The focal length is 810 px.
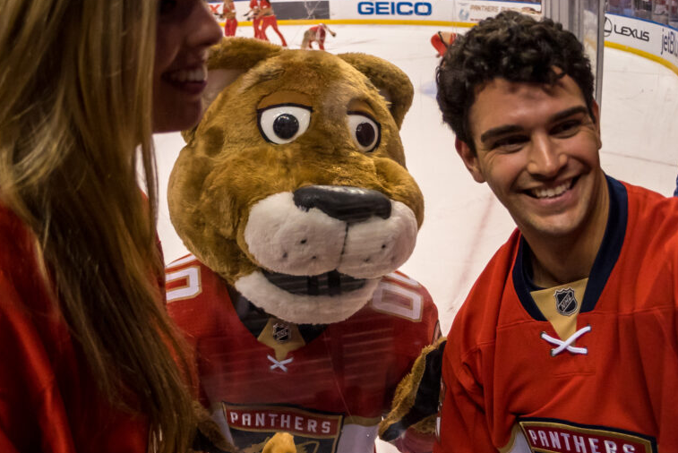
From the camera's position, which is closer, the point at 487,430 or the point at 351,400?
the point at 487,430

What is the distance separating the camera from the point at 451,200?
1.64 meters

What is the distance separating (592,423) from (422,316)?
37cm

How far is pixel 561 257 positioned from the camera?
923 millimetres

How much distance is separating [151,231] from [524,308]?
0.44 meters

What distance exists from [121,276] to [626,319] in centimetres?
53

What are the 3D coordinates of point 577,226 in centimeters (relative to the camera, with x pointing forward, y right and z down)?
(87, 26, 0)

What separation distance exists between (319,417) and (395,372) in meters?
0.14

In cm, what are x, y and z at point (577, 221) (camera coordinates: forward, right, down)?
(87, 26, 0)

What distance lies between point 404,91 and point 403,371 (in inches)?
16.6

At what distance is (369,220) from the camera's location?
1014 mm

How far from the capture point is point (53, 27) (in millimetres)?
628

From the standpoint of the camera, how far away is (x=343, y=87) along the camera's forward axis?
3.57 feet

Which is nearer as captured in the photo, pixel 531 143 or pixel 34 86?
pixel 34 86

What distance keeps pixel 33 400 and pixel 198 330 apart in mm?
533

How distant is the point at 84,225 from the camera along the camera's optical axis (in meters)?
0.66

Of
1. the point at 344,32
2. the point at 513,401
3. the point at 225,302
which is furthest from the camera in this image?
the point at 344,32

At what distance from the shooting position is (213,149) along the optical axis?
1.08m

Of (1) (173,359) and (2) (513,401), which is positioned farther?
(2) (513,401)

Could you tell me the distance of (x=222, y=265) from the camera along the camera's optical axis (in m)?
1.08

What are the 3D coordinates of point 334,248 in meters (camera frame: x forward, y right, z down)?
(1.01, -0.01, 0.03)

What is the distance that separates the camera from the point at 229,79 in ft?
3.63

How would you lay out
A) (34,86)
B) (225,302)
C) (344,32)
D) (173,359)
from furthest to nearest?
(344,32) > (225,302) > (173,359) > (34,86)
